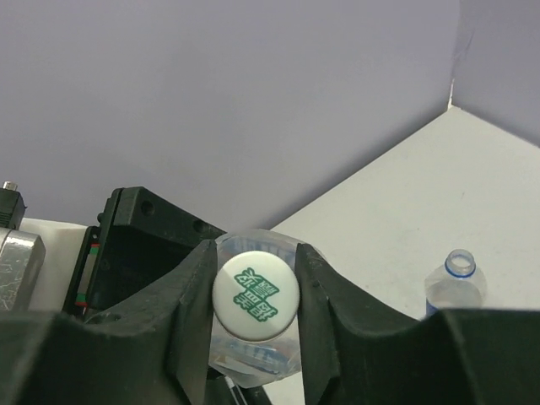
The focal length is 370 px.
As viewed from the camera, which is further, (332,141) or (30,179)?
(332,141)

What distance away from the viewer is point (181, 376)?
0.081m

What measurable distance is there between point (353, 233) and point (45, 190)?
0.536m

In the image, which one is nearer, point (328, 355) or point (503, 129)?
point (328, 355)

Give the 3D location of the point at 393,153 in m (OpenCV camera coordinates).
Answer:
(0.279, -0.112, 0.832)

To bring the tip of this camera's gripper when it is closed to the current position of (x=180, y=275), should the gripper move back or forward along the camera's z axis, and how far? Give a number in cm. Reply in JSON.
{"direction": "back", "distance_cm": 4.7}

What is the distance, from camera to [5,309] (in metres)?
0.124

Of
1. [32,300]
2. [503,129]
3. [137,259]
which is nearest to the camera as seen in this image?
[32,300]

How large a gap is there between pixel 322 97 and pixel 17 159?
1.592ft

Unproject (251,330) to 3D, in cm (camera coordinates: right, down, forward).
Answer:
(-0.6, 4.0, 11.4)

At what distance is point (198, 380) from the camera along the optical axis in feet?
0.338

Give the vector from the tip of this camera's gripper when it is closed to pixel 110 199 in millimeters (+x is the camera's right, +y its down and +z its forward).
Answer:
(-79, -20, 43)

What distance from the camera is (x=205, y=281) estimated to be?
0.111 m

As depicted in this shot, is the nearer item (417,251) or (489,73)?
(417,251)

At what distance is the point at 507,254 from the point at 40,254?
69.4cm

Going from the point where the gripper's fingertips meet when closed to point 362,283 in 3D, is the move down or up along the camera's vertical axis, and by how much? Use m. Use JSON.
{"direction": "down", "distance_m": 0.127}

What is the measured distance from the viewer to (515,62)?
68.3cm

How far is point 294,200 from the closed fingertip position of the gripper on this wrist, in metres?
0.642

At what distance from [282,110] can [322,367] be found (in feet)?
1.922

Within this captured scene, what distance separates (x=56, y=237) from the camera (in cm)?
16.8

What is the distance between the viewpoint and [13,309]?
125 millimetres

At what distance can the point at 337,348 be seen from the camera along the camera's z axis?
0.066 meters

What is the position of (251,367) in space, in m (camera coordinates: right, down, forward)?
(-0.009, 0.085, 0.188)

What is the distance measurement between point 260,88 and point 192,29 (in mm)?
143

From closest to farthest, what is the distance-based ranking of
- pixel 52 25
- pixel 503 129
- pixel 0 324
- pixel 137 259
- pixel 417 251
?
pixel 0 324, pixel 137 259, pixel 52 25, pixel 417 251, pixel 503 129

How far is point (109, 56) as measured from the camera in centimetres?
44.6

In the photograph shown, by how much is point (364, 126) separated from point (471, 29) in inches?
10.85
